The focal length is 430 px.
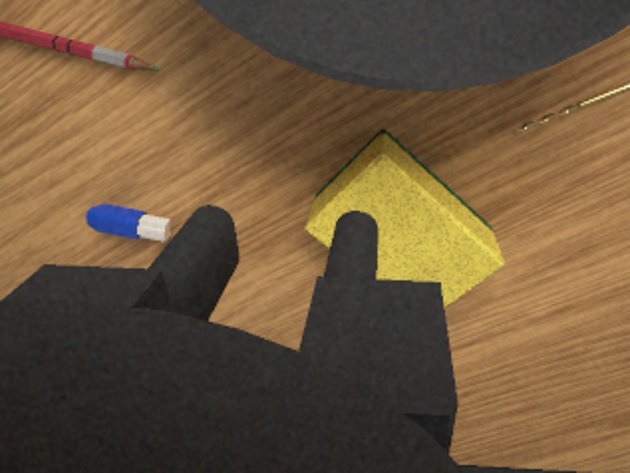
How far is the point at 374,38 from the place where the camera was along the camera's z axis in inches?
5.82

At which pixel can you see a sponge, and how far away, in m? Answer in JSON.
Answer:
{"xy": [410, 219], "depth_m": 0.202}

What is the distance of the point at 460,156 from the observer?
218 millimetres

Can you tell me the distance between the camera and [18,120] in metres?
0.248

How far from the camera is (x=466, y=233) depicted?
0.202 m

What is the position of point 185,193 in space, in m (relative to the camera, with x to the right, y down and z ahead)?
(-0.072, -0.025, 0.257)

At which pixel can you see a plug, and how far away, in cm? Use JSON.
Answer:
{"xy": [128, 223], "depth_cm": 25.8}

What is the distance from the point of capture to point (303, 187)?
243 millimetres

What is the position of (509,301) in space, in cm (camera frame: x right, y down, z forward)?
(12.4, 4.1, 26.4)

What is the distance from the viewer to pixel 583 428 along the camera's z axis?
1.049ft

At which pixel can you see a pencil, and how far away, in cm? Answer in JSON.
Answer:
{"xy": [44, 40], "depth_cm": 21.4}

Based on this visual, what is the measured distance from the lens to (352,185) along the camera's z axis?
198 mm

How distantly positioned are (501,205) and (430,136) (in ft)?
0.191

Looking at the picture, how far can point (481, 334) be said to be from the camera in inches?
11.14
